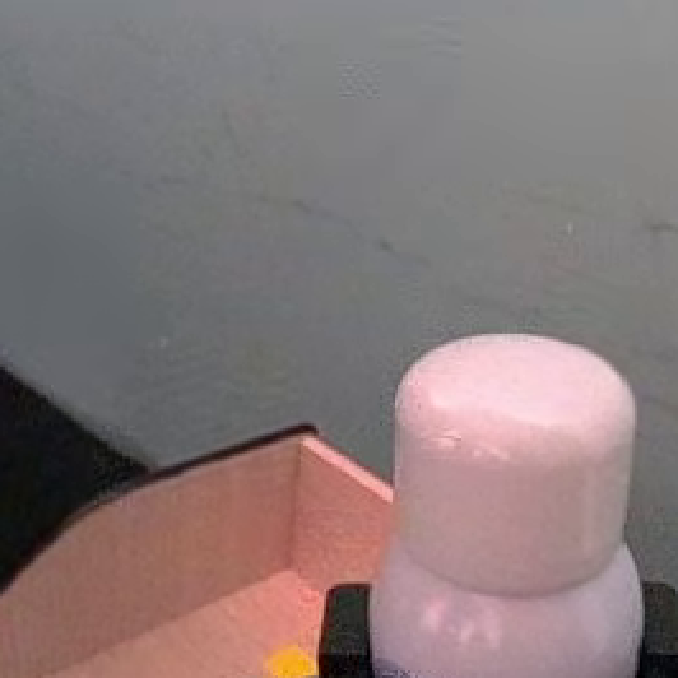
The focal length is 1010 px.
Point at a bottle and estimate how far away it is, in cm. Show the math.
Location: (503, 595)
Endpoints: (373, 587), (638, 587)
Span in the image = 638 - 373 = 265 px
Actual span ≈ 3.8 cm
Depth = focal length · actual span / span in the image = 1010 · 3.8 / 265 = 14.5 cm
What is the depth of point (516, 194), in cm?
36.7
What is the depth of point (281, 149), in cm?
44.3
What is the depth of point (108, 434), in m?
0.595
